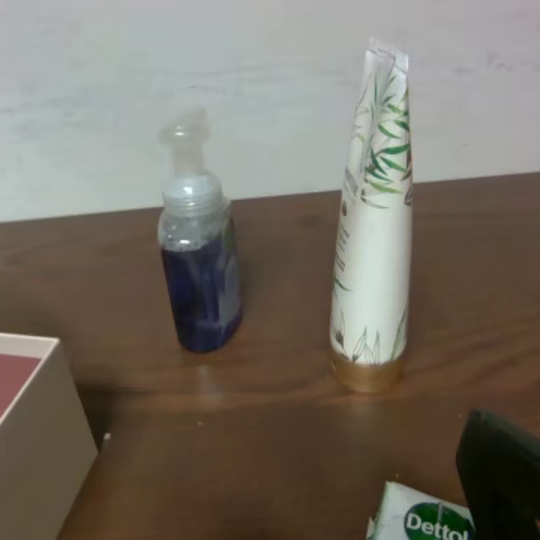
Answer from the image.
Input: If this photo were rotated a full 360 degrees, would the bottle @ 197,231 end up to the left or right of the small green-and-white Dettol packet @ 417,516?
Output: left
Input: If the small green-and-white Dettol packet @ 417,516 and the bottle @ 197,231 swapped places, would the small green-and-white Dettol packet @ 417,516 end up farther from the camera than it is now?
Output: yes
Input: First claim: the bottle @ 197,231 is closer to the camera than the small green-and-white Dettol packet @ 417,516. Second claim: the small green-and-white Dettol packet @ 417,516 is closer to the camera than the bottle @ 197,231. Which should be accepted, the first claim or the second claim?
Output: the second claim
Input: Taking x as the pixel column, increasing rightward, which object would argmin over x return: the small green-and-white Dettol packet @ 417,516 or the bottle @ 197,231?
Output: the bottle
